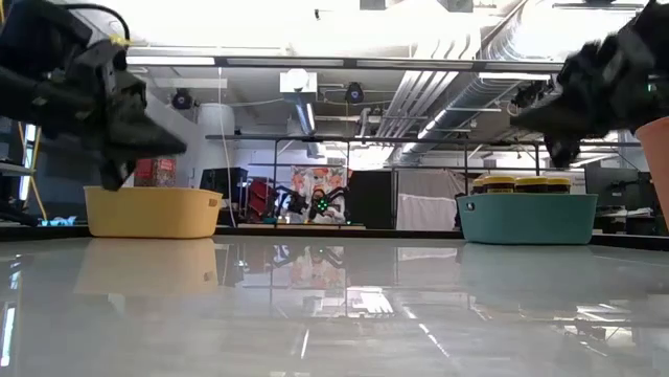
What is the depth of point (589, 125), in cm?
39.8
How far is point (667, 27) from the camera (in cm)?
37.4
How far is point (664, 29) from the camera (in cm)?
37.5
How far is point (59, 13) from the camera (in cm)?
37.0
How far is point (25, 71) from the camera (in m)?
0.367
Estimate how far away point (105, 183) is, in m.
0.419
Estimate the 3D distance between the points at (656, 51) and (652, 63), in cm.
11.3
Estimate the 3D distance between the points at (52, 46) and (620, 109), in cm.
61.6
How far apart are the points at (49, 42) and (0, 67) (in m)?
0.054
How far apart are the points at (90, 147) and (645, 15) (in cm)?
64.8
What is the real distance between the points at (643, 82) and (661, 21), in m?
0.075
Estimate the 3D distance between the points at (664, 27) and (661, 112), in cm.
9.7
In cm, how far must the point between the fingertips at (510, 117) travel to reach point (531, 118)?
2.3
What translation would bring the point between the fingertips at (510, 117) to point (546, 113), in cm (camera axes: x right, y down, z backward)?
2.9, 0.0, 2.2
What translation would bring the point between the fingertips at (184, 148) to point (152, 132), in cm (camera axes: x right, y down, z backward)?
-2.8, -1.6, 1.9
